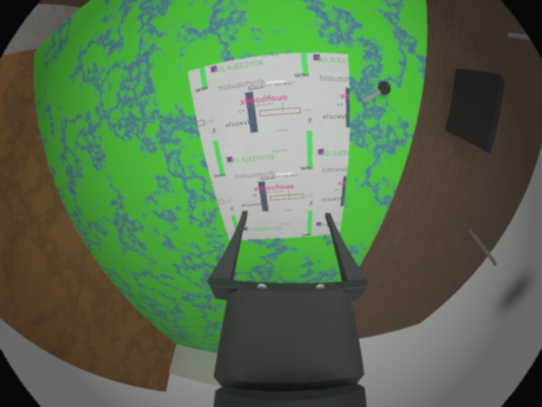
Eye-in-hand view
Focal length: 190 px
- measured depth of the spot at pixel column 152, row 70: 189 mm
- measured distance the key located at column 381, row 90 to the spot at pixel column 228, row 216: 313 mm
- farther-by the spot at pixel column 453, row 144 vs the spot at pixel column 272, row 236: 662 mm
